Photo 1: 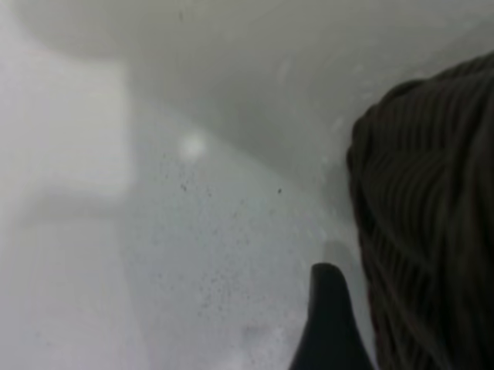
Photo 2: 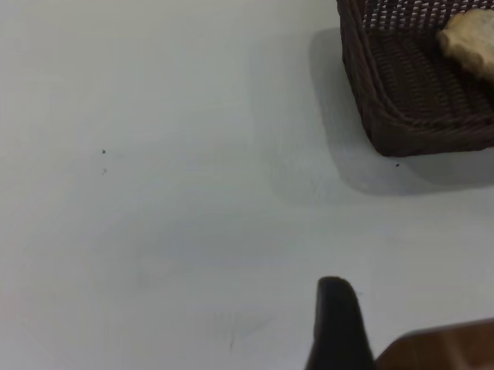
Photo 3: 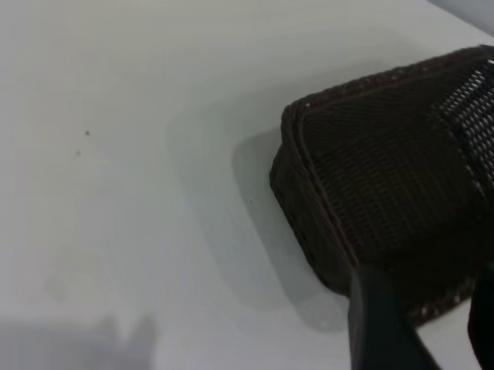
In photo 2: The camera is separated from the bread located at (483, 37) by 50.5 cm.
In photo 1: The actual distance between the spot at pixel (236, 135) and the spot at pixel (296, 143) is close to 2.3 cm.
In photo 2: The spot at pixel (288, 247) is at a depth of 44.9 cm.
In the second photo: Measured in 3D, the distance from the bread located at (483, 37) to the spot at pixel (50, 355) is 47.1 cm.
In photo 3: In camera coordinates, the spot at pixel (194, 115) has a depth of 46.1 cm.
